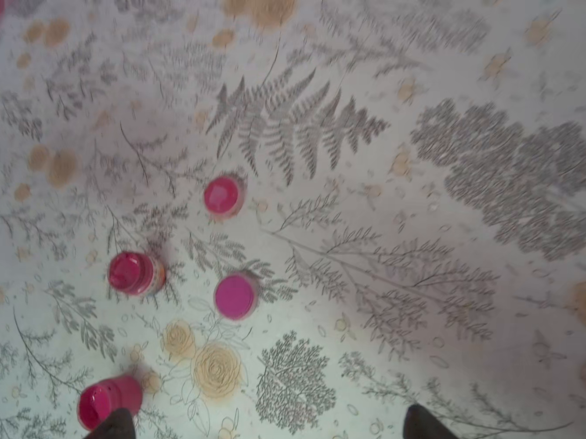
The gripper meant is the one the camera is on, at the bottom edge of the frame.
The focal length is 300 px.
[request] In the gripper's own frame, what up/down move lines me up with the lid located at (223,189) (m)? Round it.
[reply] In the gripper frame, the vertical correction needed to align with the lid located at (223,189) is 0.03 m up.
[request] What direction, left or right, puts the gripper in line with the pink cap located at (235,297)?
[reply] That's left.
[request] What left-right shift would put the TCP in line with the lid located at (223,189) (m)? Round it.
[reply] Looks like 0.04 m to the left.
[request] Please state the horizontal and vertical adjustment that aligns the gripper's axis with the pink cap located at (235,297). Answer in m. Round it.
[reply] It's 0.03 m to the left and 0.04 m down.
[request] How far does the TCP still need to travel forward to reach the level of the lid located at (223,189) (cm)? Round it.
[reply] I'd say 18 cm.
